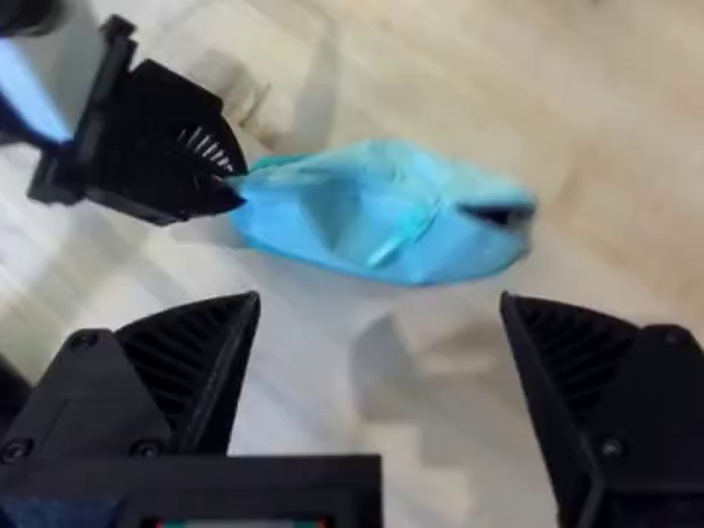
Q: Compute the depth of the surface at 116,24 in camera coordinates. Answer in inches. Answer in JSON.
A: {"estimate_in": 12.0}
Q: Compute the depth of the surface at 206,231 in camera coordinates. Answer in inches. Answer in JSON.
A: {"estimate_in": 18.1}
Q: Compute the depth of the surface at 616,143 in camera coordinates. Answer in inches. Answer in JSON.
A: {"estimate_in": 16.1}
